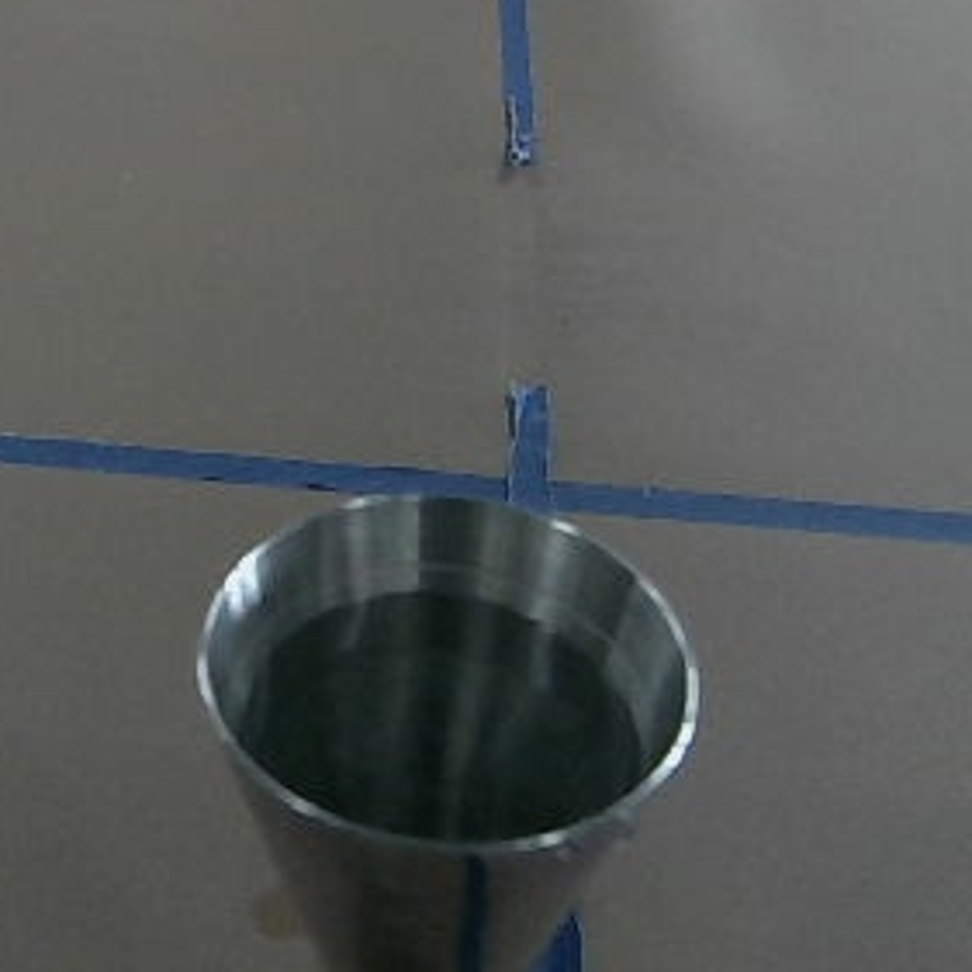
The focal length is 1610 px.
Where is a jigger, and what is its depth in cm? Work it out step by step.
Position in the image: (451, 693)
Opposite edges: (378, 498), (549, 936)
Size in the image = √((549 − 378)² + (936 − 498)²) = 470 px
Actual size ≈ 4.8 cm
Distance from the camera = focal length × actual size / size in the image = 1610 × 4.8 / 470 = 16.4 cm
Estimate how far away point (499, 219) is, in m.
0.464
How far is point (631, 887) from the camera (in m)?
0.270
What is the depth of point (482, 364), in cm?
40.0
